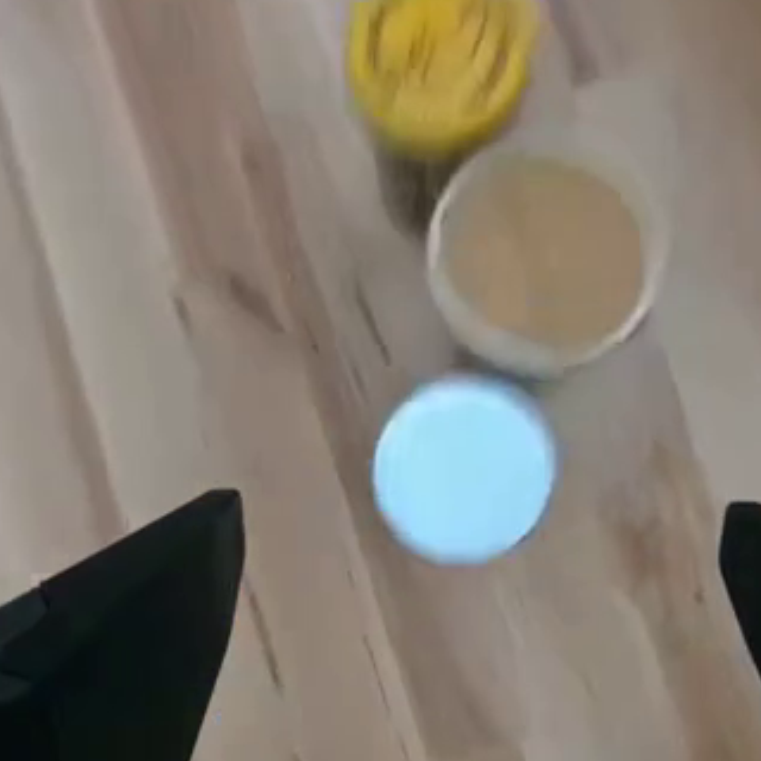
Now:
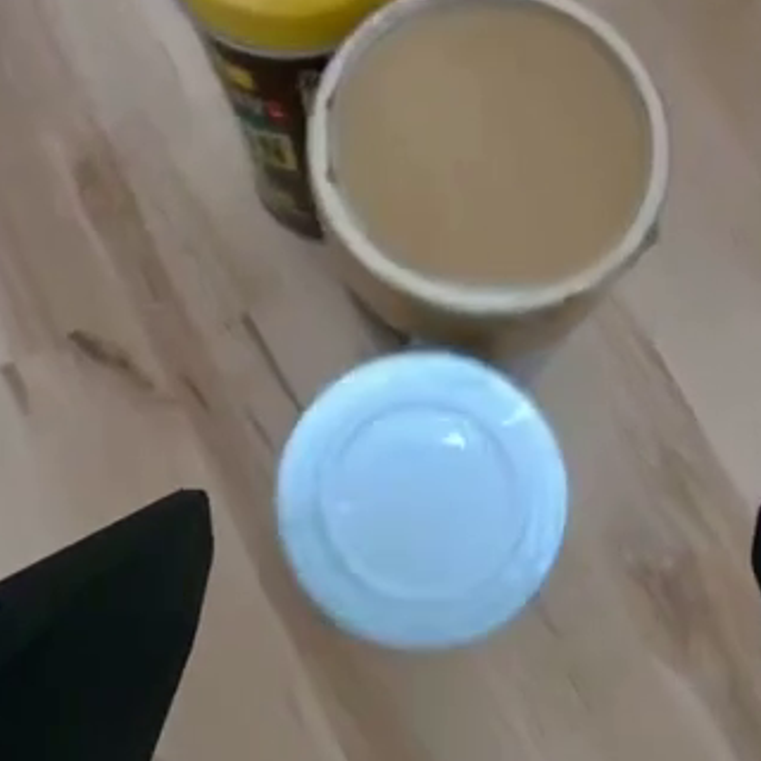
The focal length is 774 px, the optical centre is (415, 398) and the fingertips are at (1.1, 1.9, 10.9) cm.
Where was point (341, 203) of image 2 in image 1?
[444, 273]
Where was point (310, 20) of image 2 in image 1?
[441, 146]
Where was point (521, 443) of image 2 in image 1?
[528, 455]
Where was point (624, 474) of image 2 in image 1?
[621, 456]
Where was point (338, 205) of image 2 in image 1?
[442, 275]
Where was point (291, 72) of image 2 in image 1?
[424, 169]
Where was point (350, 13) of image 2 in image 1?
[468, 142]
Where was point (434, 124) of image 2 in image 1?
[509, 239]
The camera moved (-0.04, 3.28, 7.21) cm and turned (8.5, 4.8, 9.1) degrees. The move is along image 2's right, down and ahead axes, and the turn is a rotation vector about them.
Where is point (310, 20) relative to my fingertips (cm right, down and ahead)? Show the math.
Same point in image 1: (441, 146)
Lens distortion: small
Corrected for the turn = (441, 146) rotated by (-8.5, -4.8, -9.1) degrees = (347, 271)
Disparity in y = 271 - 20 = 251 px
Pixels from centre = 271 - 398 = -127 px
Depth = (focal length × move down - pixels from centre × move ahead) / disparity = (774 × 3.28 - (-127) × 7.21) / 251 = (2538.72 - (-915.67)) / 251 = 3454.39 / 251 = 13.8 cm
Right of the camera = (x - centre x) × depth / focal length = (310 - 415) × 13.8 / 774 = -1.9 cm
Down from the camera = (y - centre y) × depth / focal length = (20 - 398) × 13.8 / 774 = -6.7 cm
From the fingertips = (right, down, depth) - fingertips = (-1.9, -6.7, 13.8) - (1.1, 1.9, 10.9) = (-3.0, -8.6, 2.9) cm
Would the fingertips close on that exact spot? no
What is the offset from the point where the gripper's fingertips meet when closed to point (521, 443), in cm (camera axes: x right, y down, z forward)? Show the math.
Same point in image 1: (528, 455)
Lens distortion: small
Corrected for the turn = (528, 455) rotated by (-8.5, -4.8, -9.1) degrees = (481, 557)
Disparity in y = 557 - 443 = 114 px
Pixels from centre = 557 - 398 = 159 px
Depth = (focal length × move down - pixels from centre × move ahead) / disparity = (774 × 3.28 - 159 × 7.21) / 114 = (2538.72 - 1146.39) / 114 = 1392.33 / 114 = 12.2 cm
Right of the camera = (x - centre x) × depth / focal length = (521 - 415) × 12.2 / 774 = 1.7 cm
Down from the camera = (y - centre y) × depth / focal length = (443 - 398) × 12.2 / 774 = 0.7 cm
From the fingertips = (right, down, depth) - fingertips = (1.7, 0.7, 12.2) - (1.1, 1.9, 10.9) = (0.6, -1.2, 1.3) cm
Would the fingertips close on that exact spot? no
